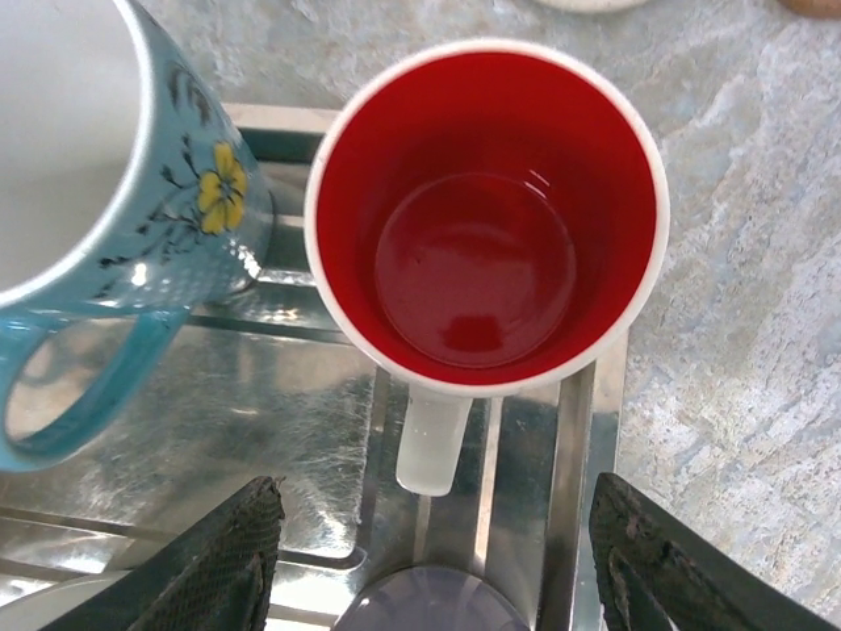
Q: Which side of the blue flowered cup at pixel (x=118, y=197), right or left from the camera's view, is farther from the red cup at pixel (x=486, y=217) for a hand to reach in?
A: left
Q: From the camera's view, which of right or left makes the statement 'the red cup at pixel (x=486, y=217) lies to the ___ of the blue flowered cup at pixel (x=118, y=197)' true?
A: right
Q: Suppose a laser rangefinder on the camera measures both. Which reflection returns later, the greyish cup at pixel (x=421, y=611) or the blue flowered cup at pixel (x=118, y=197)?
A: the greyish cup
